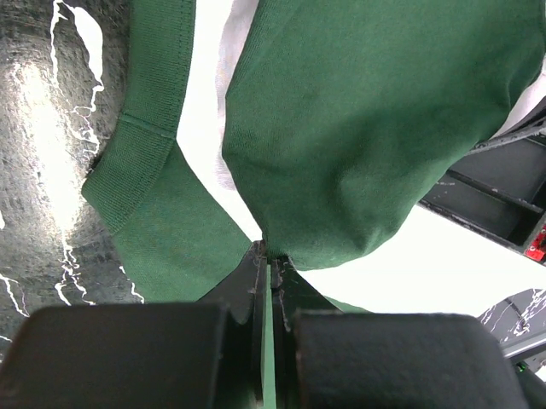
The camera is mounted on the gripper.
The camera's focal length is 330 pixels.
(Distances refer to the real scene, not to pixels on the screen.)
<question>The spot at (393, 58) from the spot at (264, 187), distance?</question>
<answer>10.0 cm</answer>
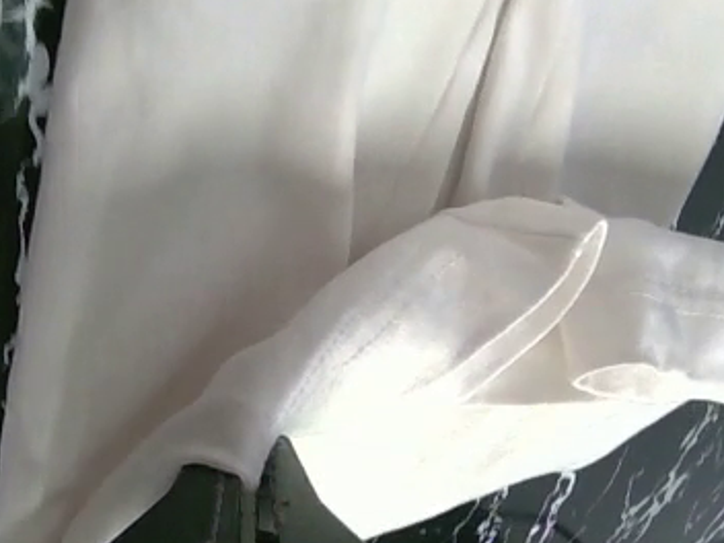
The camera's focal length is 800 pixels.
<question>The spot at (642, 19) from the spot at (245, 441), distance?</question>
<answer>17.8 cm</answer>
